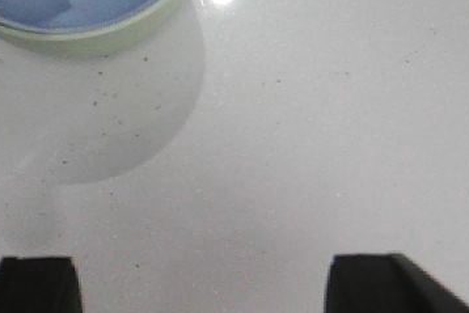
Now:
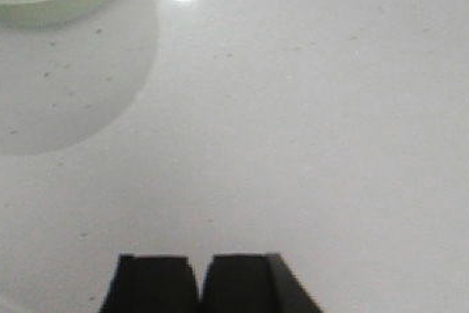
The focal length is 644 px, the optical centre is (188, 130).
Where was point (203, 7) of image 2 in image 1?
[250, 30]
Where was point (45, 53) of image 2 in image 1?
[92, 82]
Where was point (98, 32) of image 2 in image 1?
[144, 59]
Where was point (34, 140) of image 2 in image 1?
[84, 170]
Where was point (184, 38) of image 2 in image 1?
[228, 64]
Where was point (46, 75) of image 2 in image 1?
[94, 104]
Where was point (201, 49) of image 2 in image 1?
[245, 75]
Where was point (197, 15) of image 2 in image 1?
[241, 40]
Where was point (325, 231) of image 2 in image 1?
hidden
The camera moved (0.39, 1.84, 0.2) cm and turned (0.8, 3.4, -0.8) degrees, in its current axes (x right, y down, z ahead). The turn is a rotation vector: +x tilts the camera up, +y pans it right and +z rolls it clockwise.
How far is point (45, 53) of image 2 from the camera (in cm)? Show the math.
In image 1: (92, 82)
Lens distortion: small
With the camera's turn undone = (92, 82) rotated by (-0.8, -3.4, 0.8) degrees = (53, 89)
Disparity in y = 89 − 53 = 36 px
Pixels from centre = 89 − 130 = -41 px
Depth = (focal length × move down − pixels from centre × move ahead) ÷ disparity = (644 × 1.84 − (-41) × 0.2) ÷ 36 = (1184.96 − (-8.2)) ÷ 36 = 1193.16 ÷ 36 = 33.1 cm
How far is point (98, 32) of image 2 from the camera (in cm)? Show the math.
In image 1: (144, 59)
Lens distortion: small
With the camera's turn undone = (144, 59) rotated by (-0.8, -3.4, 0.8) degrees = (106, 67)
Disparity in y = 67 − 32 = 35 px
Pixels from centre = 67 − 130 = -63 px
Depth = (focal length × move down − pixels from centre × move ahead) ÷ disparity = (644 × 1.84 − (-63) × 0.2) ÷ 35 = (1184.96 − (-12.6)) ÷ 35 = 1197.56 ÷ 35 = 34.2 cm
